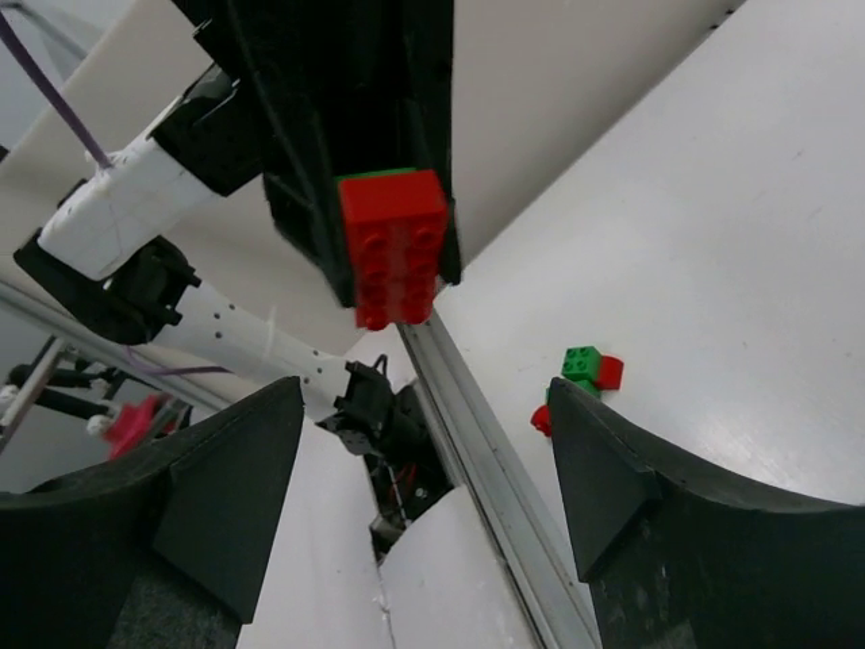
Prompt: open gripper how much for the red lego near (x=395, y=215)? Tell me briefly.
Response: About 3.0 cm, judging by the image.

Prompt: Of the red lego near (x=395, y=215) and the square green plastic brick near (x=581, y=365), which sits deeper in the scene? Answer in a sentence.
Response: The farther one is the square green plastic brick.

